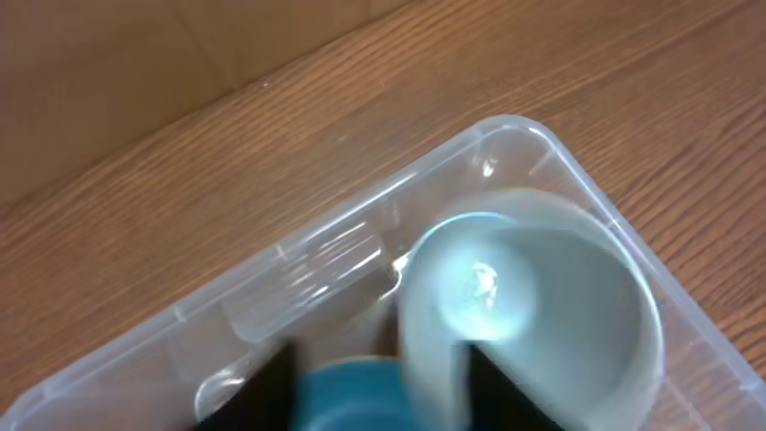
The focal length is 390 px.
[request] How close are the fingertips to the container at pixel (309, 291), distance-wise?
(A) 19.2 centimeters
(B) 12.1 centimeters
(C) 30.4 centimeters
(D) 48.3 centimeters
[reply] (B)
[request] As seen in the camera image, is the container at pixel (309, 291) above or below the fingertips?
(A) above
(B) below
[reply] (A)
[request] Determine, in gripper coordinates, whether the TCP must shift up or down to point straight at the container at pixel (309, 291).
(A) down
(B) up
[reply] (A)
